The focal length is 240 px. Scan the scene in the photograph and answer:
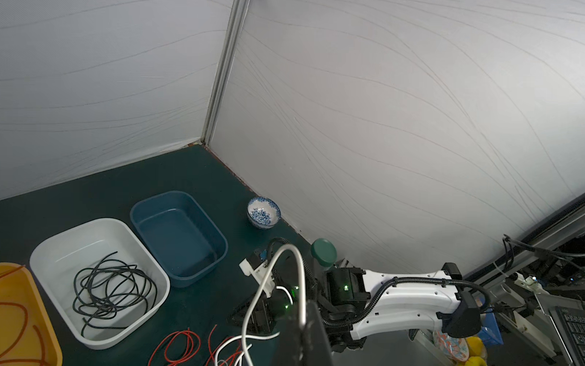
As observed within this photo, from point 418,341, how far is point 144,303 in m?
0.790

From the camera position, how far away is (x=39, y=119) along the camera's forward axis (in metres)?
0.551

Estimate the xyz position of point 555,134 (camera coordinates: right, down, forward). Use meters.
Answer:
(0.562, -0.097, 0.506)

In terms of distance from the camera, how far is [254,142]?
934 mm

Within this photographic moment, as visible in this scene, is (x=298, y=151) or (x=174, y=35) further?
(x=298, y=151)

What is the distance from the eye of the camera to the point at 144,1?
1.857 feet

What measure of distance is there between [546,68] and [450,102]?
0.170 m

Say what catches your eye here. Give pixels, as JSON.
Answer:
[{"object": "white cable", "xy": [302, 292]}, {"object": "orange-red cable", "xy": [0, 303]}]

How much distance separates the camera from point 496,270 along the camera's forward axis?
24.67 inches

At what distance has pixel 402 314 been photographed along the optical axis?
51.2cm

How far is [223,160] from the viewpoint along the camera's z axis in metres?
1.054

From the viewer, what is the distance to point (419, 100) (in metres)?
0.612

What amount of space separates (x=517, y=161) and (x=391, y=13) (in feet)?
1.447

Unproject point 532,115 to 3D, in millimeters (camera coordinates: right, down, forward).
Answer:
(521, -138, 515)

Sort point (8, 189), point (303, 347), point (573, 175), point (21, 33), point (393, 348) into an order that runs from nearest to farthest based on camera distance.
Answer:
point (303, 347), point (21, 33), point (573, 175), point (8, 189), point (393, 348)

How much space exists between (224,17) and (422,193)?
0.776 metres

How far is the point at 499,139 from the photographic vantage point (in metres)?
0.556
